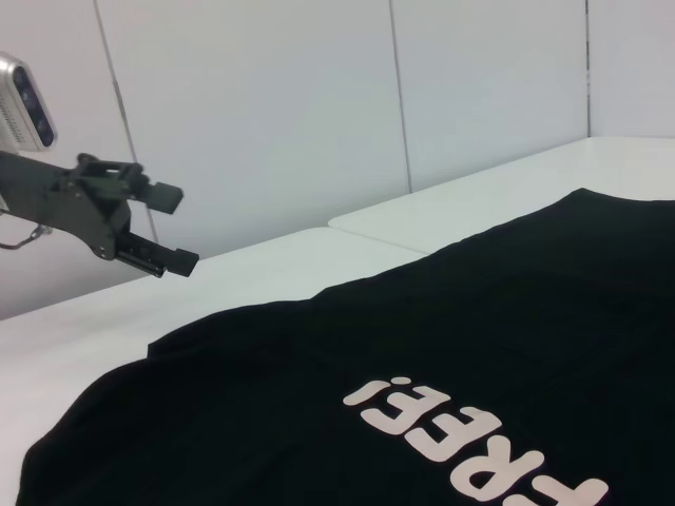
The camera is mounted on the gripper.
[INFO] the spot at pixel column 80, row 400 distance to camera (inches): 18.5
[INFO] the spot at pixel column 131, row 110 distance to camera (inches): 31.3
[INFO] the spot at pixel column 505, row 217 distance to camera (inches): 31.5
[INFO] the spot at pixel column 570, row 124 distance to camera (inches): 45.2
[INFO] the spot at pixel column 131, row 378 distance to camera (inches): 19.1
